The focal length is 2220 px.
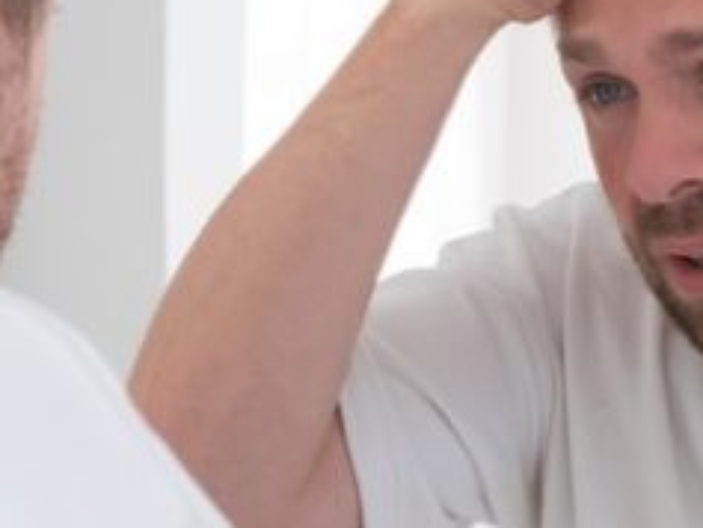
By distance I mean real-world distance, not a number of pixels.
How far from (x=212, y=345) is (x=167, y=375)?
31 millimetres

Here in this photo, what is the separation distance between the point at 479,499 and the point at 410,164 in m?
0.16

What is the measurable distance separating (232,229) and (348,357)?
0.27 feet

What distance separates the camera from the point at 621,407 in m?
1.00

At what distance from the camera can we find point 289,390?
1.02m

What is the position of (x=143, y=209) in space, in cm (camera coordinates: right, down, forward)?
(-11, -3, 112)

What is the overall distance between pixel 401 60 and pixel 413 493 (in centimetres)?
20

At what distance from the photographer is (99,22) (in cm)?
113

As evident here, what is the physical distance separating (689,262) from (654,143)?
0.05 m

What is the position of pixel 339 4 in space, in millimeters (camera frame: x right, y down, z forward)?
(-6, -123, 1048)

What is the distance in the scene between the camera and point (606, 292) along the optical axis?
1.00m

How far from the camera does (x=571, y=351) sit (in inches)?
40.0

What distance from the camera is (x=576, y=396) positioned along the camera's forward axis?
3.33 ft

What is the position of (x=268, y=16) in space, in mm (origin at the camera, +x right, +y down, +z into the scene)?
(-40, -121, 1077)

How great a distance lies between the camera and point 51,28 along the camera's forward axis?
1.13m

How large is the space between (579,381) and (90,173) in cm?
28

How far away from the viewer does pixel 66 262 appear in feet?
3.75

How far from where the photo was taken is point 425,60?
3.31 ft
